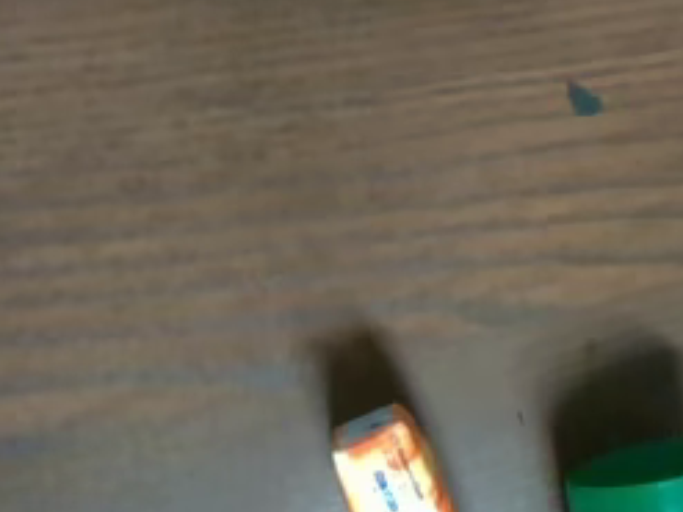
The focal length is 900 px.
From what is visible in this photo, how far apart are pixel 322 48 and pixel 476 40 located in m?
0.057

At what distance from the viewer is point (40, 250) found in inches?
12.96

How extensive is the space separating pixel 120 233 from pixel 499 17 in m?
0.156

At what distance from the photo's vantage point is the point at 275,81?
336 mm

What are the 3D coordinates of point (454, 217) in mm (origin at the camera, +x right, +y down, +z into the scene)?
(43, -14, 336)

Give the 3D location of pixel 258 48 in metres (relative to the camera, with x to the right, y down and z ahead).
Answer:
(-0.027, -0.073, 0.336)

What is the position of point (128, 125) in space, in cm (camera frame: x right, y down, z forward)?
(-6.9, -4.4, 33.3)

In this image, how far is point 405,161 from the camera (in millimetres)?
336

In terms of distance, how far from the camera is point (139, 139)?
0.333m

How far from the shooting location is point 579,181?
13.34 inches

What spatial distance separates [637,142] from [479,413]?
4.82 inches

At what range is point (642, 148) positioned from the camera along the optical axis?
1.118 feet

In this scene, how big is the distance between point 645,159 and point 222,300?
0.167 m

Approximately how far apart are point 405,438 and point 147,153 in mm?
134

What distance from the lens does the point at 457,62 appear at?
0.339 m

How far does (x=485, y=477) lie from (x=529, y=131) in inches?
5.20

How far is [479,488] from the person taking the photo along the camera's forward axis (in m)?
0.331

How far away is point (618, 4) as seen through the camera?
13.51 inches
